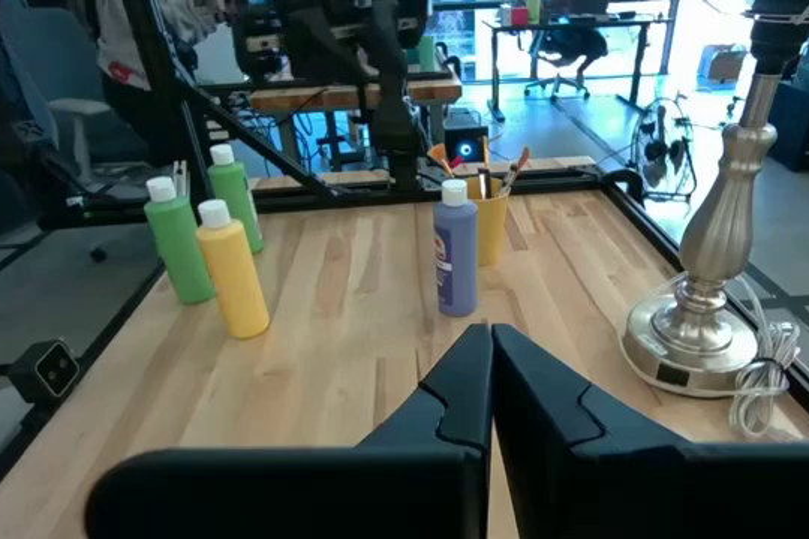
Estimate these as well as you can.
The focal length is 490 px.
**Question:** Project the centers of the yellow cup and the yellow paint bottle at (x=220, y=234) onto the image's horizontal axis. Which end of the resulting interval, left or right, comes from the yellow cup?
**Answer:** right

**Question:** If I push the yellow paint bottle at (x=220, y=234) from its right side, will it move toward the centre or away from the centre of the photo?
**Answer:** away from the centre

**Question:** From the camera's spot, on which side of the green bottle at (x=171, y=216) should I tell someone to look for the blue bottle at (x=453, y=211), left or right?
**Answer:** right

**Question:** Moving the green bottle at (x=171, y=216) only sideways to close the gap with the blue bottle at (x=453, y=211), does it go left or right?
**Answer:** right

